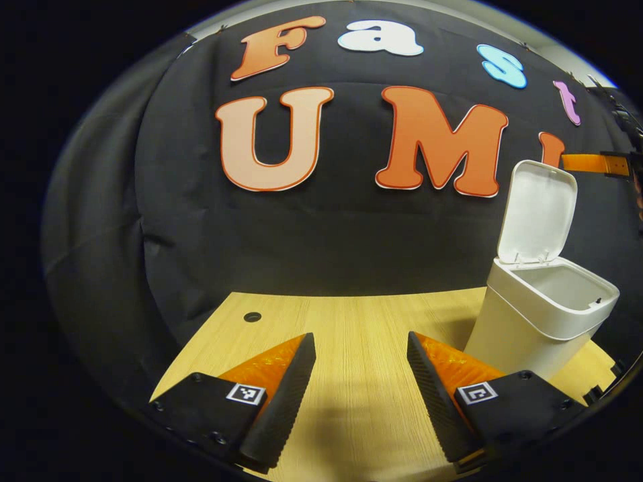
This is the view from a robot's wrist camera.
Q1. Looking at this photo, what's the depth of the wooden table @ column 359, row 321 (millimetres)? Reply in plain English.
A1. The depth of the wooden table @ column 359, row 321 is 558 mm.

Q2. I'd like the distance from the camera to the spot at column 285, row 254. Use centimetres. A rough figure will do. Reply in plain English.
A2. From the lens, the spot at column 285, row 254 is about 58 cm away.

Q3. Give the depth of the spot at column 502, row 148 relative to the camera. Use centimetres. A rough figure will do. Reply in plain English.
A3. From the viewpoint of this photo, the spot at column 502, row 148 is 37 cm away.

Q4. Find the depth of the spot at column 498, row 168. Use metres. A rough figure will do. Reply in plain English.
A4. The camera sees the spot at column 498, row 168 at a depth of 0.40 m.

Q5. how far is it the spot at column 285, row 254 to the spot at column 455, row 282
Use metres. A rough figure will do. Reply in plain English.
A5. Measured point to point, the spot at column 285, row 254 and the spot at column 455, row 282 are 0.53 m apart.

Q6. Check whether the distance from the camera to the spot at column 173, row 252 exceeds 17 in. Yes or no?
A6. yes

